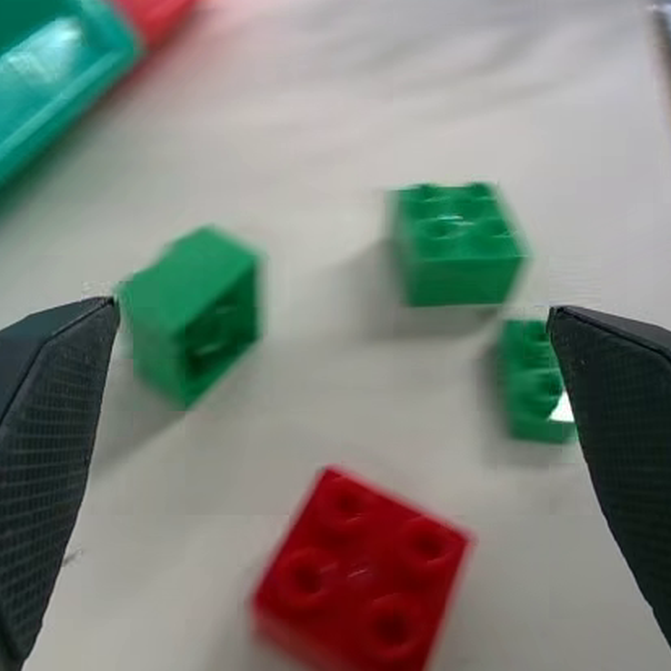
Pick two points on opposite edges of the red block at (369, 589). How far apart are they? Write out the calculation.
Real span ≈ 3.1 cm
Opposite edges: (280, 545), (441, 626)
Apparent span = sqrt((441 - 280)^2 + (626 - 545)^2) = 180 px
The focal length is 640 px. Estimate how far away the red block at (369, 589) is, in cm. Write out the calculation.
Depth = focal length * real span / apparent span = 640 * 3.1 / 180 = 11.0 cm
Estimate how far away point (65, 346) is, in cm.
8.1
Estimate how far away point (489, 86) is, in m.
0.262
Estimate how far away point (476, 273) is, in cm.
17.7
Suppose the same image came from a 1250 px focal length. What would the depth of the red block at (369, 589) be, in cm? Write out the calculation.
Depth = focal length * real span / apparent span = 1250 * 3.1 / 180 = 21.5 cm
